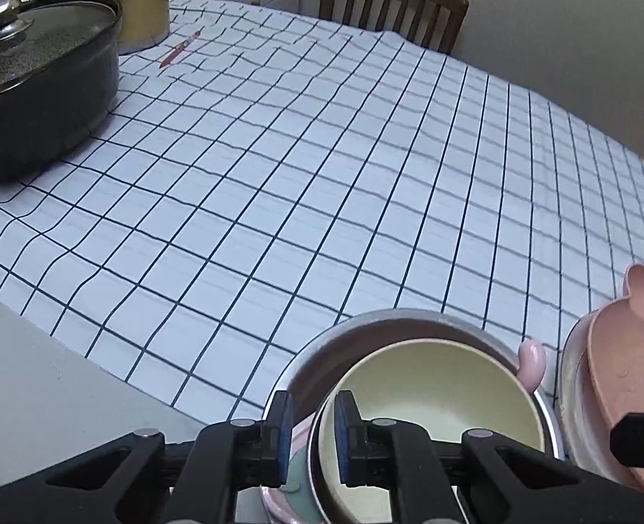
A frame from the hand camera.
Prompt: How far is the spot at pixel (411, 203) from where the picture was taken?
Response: Its depth is about 16.7 inches.

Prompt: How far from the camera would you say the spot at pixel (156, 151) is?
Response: It's roughly 16.7 inches from the lens.

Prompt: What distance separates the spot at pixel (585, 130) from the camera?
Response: 24.3 inches, roughly.

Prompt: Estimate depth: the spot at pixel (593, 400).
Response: The spot at pixel (593, 400) sits about 10.8 inches away.

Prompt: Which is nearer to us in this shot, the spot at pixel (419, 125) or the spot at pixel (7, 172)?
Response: Looks like the spot at pixel (7, 172).

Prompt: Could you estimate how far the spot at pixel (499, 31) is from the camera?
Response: About 43.1 inches.

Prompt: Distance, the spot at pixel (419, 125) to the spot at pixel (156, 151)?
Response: Around 12.2 inches.

